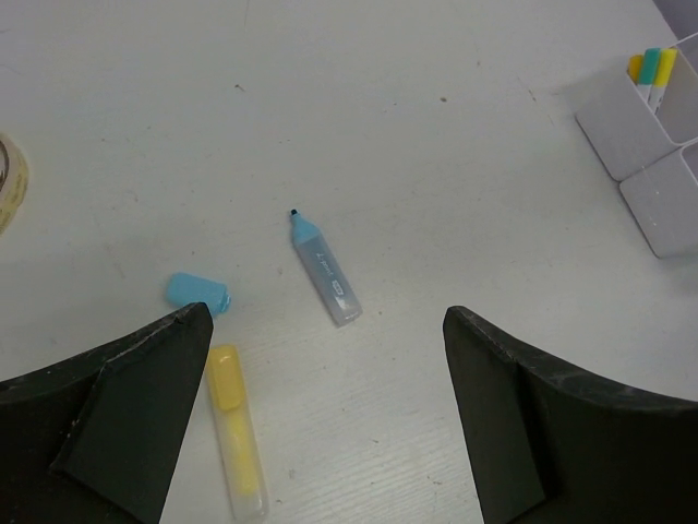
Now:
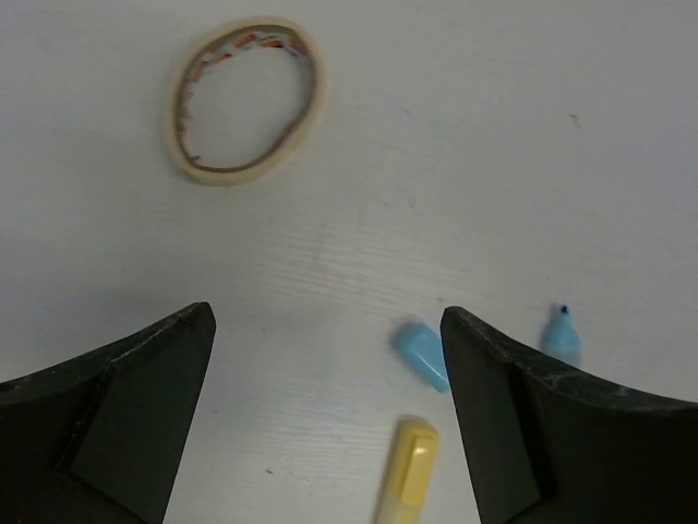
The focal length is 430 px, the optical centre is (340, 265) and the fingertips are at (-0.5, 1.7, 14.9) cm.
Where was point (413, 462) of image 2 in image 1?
[219, 370]
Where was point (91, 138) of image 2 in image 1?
out of view
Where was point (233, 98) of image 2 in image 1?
out of view
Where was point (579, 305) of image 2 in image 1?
[303, 202]
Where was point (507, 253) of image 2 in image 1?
[232, 196]
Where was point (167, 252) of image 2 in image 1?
out of view
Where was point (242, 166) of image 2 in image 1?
out of view
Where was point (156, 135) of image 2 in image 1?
out of view
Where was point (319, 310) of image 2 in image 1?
[93, 299]
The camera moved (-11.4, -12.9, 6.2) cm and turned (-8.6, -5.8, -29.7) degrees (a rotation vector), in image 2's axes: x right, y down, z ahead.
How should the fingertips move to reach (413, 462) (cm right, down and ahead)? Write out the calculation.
Same point in image 1: (219, 370)
Lens distortion: small
Without the rotation = (219, 370) rotated by (8.6, 5.8, 29.7) degrees = (246, 245)
Parallax in y = 245 - 462 = -217 px
Pixels from centre = 245 - 265 = -20 px
Depth = (focal length · move down - pixels from centre · move ahead) / parallax = (430 · (-12.9) - (-20) · 6.2) / (-217) = (-5547 - (-124)) / (-217) = -5423 / (-217) = 25.0 cm
Right of the camera = (x - centre x) · depth / focal length = (413 - 340) · 25.0 / 430 = 4.2 cm
Down from the camera = (y - centre y) · depth / focal length = (462 - 265) · 25.0 / 430 = 11.5 cm
Offset = (right, down, depth) - fingertips = (4.2, 11.5, 25.0) - (-0.5, 1.7, 14.9) = (4.7, 9.8, 10.1) cm
Between the fingers? no
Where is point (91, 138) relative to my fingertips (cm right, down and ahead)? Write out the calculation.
Same point in image 1: out of view, so can't triangulate
Estimated depth ≈ 23.1 cm
Right of the camera ≈ -13.6 cm
Down from the camera ≈ -7.0 cm
Offset = (right, down, depth) - fingertips = (-13.6, -7.0, 23.1) - (-0.5, 1.7, 14.9) = (-13.1, -8.7, 8.2) cm
Between the fingers? no
